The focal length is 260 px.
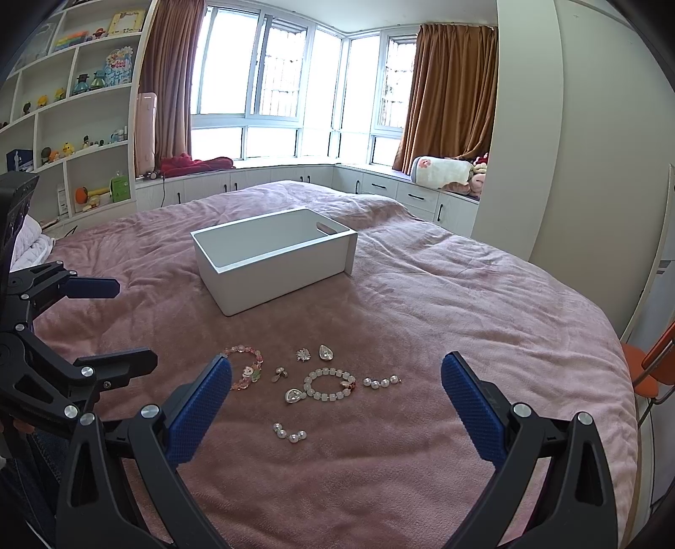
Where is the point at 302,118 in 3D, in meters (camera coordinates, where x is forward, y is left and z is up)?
(2.473, 0.389, 1.805)

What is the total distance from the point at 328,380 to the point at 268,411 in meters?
0.096

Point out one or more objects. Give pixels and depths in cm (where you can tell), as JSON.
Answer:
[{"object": "empty white bin", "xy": [274, 253], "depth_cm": 41.4}, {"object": "pale bead bracelet", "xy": [329, 383]}, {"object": "pearl strand", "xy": [383, 383]}, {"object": "colourful bead bracelet", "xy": [248, 371]}]

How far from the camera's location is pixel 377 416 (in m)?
0.303

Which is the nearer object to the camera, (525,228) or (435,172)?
(525,228)

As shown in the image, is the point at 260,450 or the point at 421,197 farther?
the point at 421,197

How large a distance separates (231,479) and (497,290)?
673 millimetres

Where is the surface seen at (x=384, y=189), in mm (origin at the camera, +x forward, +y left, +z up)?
(2047, -392, 757)

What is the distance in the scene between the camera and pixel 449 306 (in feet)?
1.679

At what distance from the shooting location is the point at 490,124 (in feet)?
5.075

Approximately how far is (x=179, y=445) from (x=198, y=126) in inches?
97.04

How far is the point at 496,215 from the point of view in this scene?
3.990ft

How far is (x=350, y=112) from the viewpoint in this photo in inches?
105.62

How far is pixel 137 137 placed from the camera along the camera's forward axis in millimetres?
1099

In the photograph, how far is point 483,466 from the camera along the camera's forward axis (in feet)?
0.718

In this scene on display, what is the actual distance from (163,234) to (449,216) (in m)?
1.743

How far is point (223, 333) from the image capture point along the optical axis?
1.243ft

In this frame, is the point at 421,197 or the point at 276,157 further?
the point at 276,157
